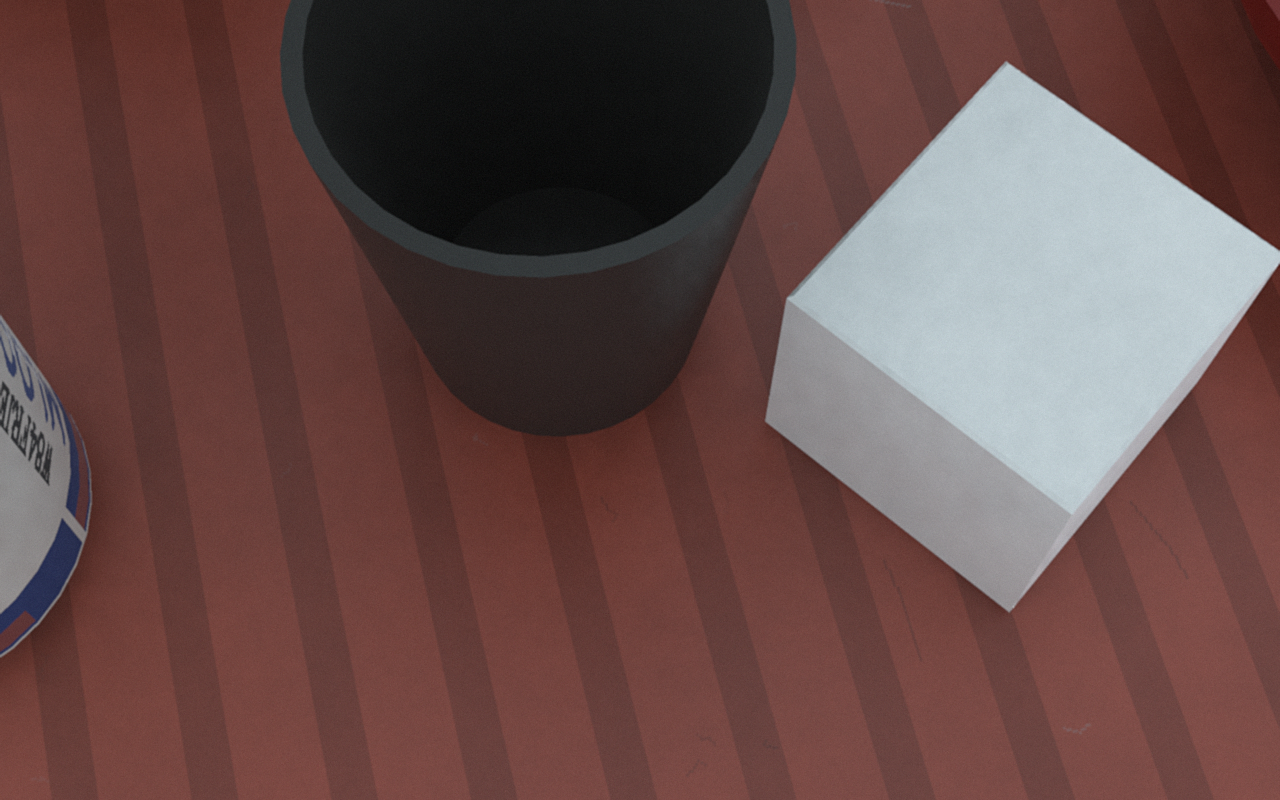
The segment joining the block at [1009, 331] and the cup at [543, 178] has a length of 9.5 centimetres.
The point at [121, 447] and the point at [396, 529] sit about 4.9 centimetres from each other.
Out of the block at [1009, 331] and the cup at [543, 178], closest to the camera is the block.
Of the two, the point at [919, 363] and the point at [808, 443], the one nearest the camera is the point at [919, 363].
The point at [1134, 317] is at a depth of 27.6 centimetres.
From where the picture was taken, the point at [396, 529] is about 31.3 centimetres away.
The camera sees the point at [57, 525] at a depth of 29.3 centimetres.
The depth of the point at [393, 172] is 29.9 centimetres.
